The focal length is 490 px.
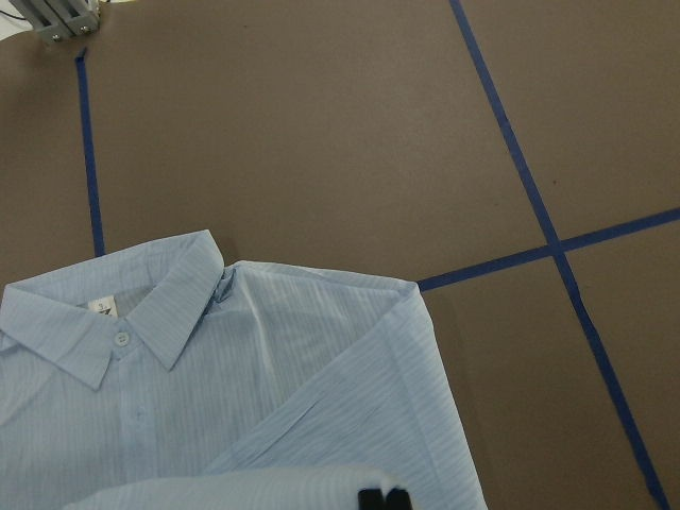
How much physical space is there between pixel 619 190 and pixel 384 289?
0.220m

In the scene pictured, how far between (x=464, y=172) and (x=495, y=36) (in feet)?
0.500

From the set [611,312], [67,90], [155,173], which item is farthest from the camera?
[67,90]

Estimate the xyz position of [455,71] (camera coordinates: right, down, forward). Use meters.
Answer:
(0.111, -0.177, 0.478)

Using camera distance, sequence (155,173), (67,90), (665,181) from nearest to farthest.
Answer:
(665,181) → (155,173) → (67,90)

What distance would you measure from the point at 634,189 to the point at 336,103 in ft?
0.919

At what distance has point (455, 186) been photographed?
44.2cm

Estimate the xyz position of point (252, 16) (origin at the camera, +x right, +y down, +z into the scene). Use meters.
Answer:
(-0.096, -0.256, 0.529)

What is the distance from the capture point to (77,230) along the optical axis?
474 mm

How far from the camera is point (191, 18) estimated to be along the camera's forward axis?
0.538 meters

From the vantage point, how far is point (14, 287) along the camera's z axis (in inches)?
18.09

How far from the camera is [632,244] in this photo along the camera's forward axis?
40.7 cm

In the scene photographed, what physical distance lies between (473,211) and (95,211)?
14.13 inches

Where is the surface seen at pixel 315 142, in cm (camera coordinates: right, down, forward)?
(-2.5, -10.7, 47.3)

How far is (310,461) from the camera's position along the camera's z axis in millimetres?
383

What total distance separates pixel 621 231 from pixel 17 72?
2.088 feet

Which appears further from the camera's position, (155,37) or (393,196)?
(155,37)

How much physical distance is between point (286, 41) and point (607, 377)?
43.3 cm

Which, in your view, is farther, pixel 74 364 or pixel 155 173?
pixel 155 173

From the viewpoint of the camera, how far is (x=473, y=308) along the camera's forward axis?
1.338 feet

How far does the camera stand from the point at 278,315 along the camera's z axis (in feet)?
1.389

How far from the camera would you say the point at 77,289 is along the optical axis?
17.76 inches

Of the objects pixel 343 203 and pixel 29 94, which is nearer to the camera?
pixel 343 203
